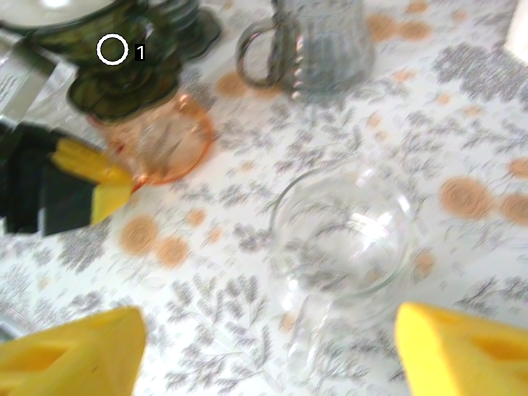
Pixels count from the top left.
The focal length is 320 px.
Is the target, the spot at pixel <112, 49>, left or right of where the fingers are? left
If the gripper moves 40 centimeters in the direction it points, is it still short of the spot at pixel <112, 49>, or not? Nope.
